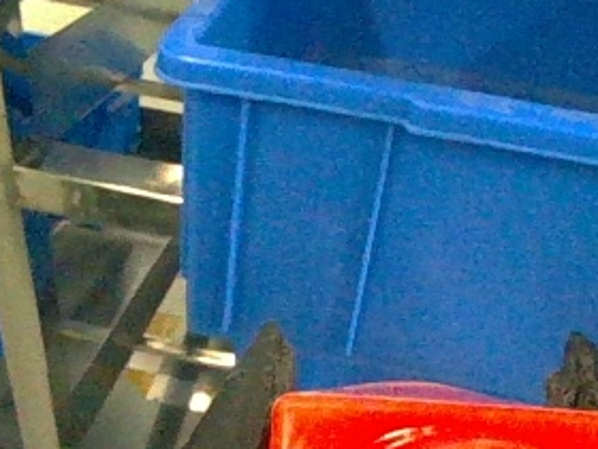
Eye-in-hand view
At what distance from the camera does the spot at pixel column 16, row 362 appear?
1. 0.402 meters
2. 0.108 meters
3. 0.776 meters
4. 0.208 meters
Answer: 3
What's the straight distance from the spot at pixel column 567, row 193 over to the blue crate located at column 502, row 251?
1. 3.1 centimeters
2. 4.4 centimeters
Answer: 2
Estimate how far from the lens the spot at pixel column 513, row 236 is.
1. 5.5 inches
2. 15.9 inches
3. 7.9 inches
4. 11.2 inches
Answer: 2
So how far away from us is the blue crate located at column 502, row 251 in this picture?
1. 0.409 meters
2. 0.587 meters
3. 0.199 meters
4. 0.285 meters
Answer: 1
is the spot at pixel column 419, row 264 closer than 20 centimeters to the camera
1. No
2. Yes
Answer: 1
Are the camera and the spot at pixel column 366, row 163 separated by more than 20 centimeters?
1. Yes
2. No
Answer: 1
